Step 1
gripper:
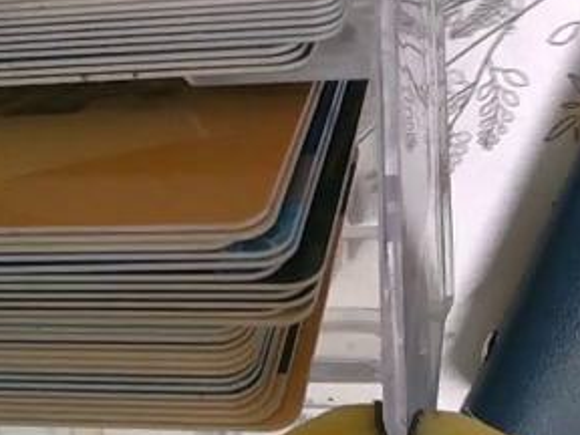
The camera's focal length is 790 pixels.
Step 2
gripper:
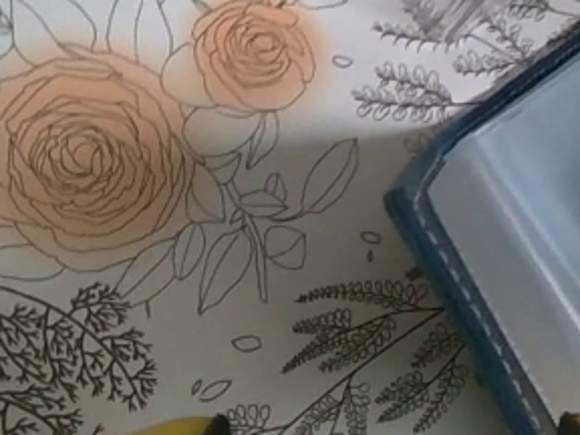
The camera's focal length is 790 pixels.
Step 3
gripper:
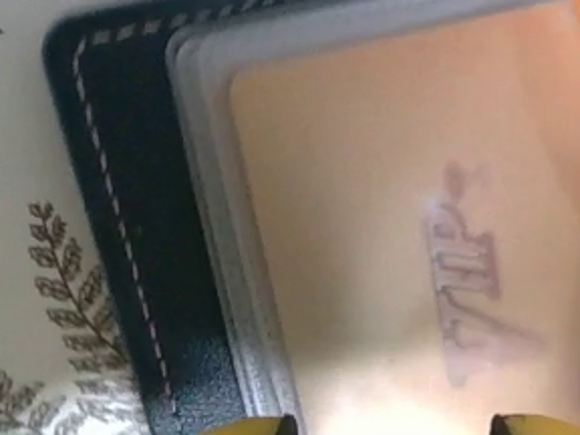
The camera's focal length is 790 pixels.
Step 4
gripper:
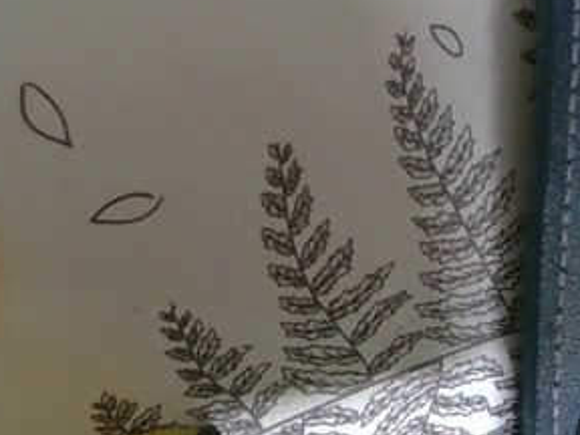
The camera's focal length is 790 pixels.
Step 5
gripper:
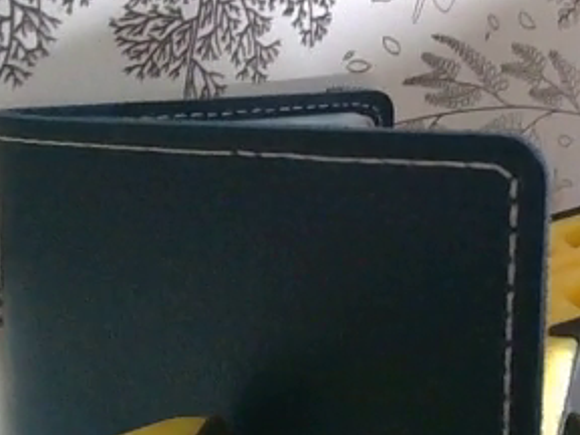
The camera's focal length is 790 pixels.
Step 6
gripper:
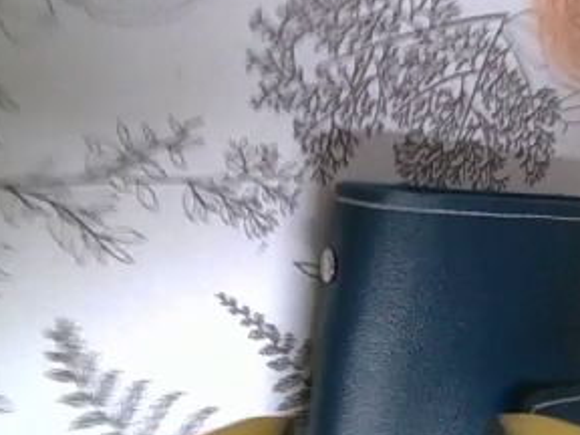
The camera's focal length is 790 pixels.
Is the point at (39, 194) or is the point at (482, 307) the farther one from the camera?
The point at (482, 307).
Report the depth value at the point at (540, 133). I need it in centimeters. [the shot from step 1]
14.9 cm.
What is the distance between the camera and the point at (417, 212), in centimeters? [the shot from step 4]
9.4 cm.
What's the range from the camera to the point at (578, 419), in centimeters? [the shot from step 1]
14.7 cm.
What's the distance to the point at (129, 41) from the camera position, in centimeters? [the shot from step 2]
15.9 cm.
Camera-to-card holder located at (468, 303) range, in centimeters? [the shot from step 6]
15.5 cm.
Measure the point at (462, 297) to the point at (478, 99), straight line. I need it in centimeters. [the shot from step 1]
4.2 cm.
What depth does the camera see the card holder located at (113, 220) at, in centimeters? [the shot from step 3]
10.3 cm.
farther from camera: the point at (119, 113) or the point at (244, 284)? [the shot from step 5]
The point at (119, 113).
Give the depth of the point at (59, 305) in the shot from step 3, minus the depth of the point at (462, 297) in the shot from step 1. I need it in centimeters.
-5.6 cm.
